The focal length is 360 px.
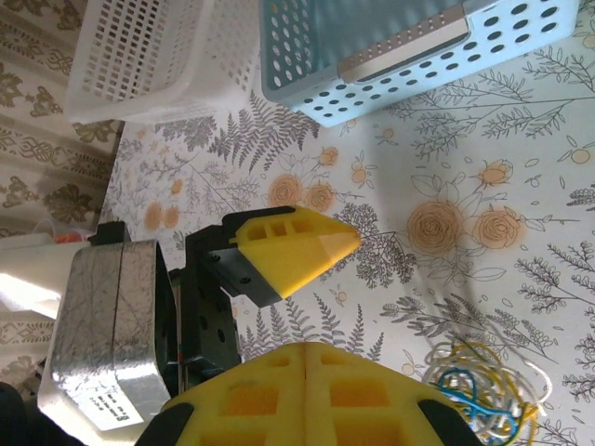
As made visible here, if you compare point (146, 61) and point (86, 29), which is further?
point (146, 61)

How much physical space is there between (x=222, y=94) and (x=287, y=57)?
0.283ft

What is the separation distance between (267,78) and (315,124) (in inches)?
3.33

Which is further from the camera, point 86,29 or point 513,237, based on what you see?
point 86,29

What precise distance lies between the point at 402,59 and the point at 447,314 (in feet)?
0.56

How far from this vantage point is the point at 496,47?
241mm

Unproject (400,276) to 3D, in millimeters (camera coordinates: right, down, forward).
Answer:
(75, 40, 273)

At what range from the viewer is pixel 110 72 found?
48.0 centimetres

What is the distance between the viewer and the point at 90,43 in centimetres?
46.3

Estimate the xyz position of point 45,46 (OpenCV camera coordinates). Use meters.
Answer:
(-0.382, -0.264, 0.538)

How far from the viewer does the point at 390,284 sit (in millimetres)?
276

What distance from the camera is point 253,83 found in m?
0.41

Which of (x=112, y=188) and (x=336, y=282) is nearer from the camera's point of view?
(x=336, y=282)

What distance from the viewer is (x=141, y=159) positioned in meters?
0.52

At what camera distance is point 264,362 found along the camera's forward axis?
79mm

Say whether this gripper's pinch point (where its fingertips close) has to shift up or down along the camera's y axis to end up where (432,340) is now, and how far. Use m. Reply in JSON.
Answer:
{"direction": "down", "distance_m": 0.047}

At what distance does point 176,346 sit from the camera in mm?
149

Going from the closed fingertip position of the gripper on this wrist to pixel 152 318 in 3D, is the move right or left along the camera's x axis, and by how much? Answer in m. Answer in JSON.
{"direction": "left", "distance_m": 0.038}

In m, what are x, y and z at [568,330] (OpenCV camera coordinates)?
(0.157, 0.063, 0.210)

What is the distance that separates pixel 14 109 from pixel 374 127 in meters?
0.53

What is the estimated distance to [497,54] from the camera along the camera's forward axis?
248 millimetres

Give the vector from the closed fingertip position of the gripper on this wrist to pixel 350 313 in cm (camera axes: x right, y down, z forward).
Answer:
(3.9, 3.7, 19.7)

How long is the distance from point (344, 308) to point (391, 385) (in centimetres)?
23.0

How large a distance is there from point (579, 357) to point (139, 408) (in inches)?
9.06

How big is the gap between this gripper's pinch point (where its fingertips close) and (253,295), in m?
0.12

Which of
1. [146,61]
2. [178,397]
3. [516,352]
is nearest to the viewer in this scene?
[178,397]

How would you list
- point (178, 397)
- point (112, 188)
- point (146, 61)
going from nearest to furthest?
point (178, 397), point (146, 61), point (112, 188)
